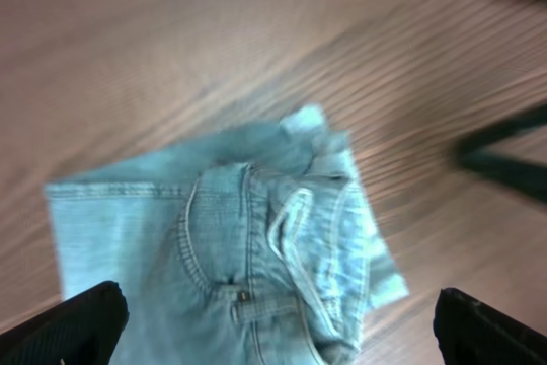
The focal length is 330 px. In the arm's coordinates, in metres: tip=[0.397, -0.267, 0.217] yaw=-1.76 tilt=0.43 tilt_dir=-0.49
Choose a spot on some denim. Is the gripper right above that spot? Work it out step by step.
Denim: pixel (222, 222)
Spot straight below the gripper: (249, 212)
Gap right in the image ~ -0.024 m
Gap up in the image ~ -0.010 m
Image right, in the arm's axes = (cos(yaw), sin(yaw)) = (cos(-1.76), sin(-1.76)) = (-0.188, -0.982)
Image up, in the arm's axes = (-sin(yaw), cos(yaw)) = (0.982, -0.188)
Move = gap right * image right + gap up * image up = -0.024 * (-0.188, -0.982) + (-0.010) * (0.982, -0.188) = (-0.005, 0.025) m
Goal = tip + move = (0.397, -0.267) + (-0.005, 0.025) = (0.392, -0.242) m
Length of the move = sqrt((-0.005)**2 + 0.025**2) = 0.025 m
Lined up (within 0.02 m)? 0.025 >= 0.02, so no
